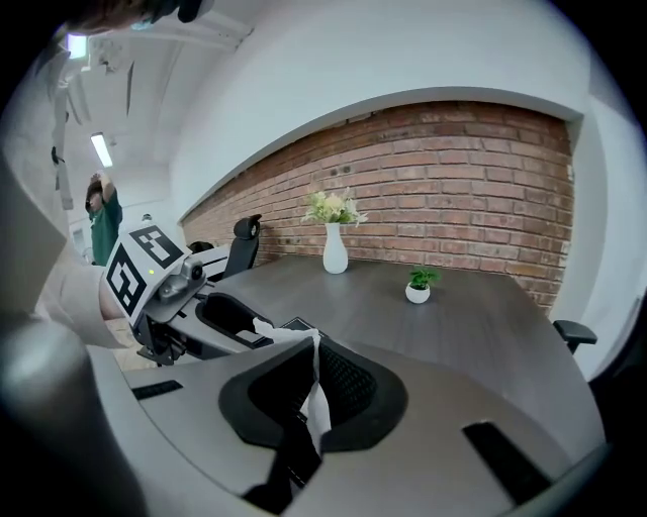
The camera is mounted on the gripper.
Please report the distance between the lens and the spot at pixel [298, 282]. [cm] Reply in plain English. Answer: The spot at pixel [298, 282] sits about 57.7cm away.
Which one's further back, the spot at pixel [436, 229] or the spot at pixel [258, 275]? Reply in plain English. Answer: It would be the spot at pixel [258, 275].
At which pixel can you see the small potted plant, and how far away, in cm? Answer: [417, 287], 35.9cm
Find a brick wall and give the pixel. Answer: [456, 192]
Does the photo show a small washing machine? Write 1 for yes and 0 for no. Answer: 0
